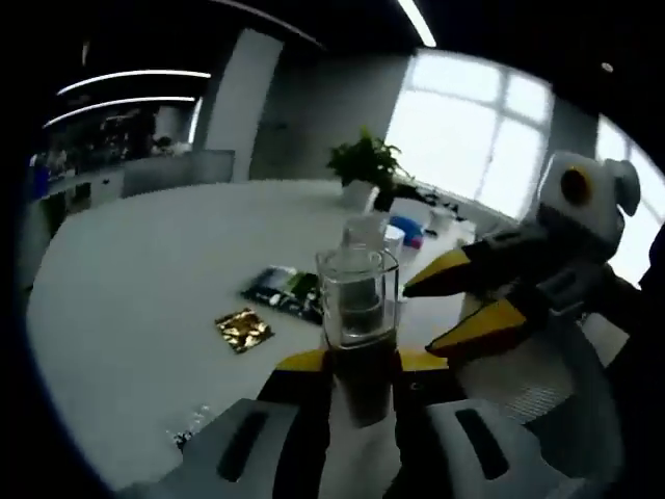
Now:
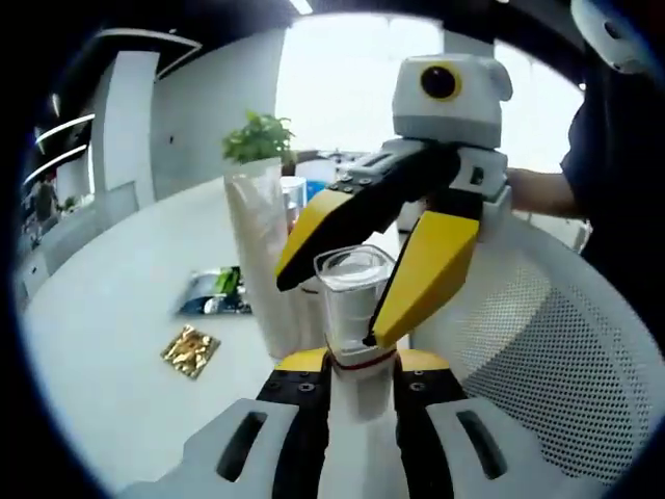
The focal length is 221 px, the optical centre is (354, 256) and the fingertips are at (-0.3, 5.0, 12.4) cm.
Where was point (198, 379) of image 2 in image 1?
[243, 355]
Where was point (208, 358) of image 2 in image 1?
[258, 341]
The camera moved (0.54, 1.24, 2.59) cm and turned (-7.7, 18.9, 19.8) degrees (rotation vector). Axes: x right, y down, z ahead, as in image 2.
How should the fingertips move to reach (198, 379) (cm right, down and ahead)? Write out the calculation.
In image 1: (243, 355)
Lens distortion: too large to triangulate
Depth: about 15.7 cm
Right of the camera: about -16.0 cm
Down from the camera: about 12.7 cm
From the fingertips = (right, down, depth) - fingertips = (-16.0, 12.7, 15.7) - (-0.3, 5.0, 12.4) = (-15.7, 7.7, 3.3) cm
Would the fingertips close on that exact spot? no
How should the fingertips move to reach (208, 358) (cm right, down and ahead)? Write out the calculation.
In image 1: (258, 341)
Lens distortion: too large to triangulate
Depth: about 18.3 cm
Right of the camera: about -16.0 cm
Down from the camera: about 11.2 cm
From the fingertips = (right, down, depth) - fingertips = (-16.0, 11.2, 18.3) - (-0.3, 5.0, 12.4) = (-15.7, 6.2, 5.9) cm
Would the fingertips close on that exact spot? no
